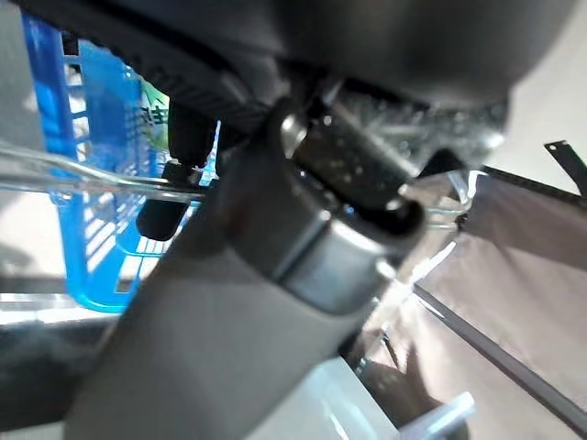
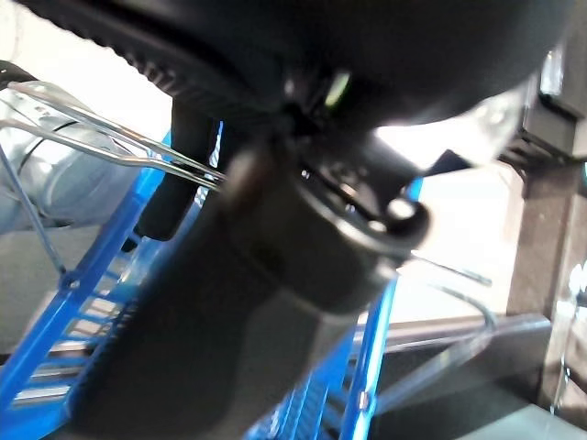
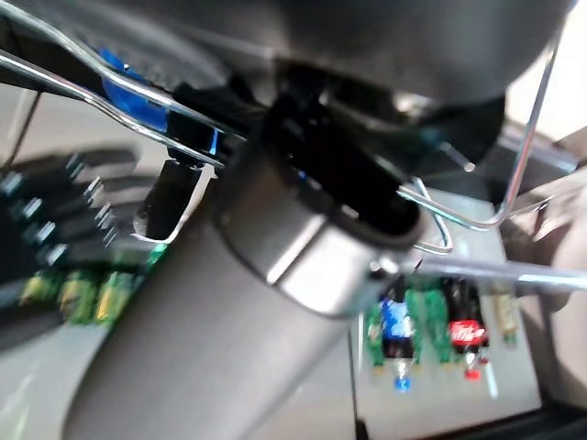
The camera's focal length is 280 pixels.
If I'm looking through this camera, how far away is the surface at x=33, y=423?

Approx. 17.5 inches

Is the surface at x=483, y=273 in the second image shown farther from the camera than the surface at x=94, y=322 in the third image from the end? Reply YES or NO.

YES

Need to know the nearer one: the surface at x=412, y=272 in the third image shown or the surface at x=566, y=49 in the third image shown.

The surface at x=412, y=272 in the third image shown

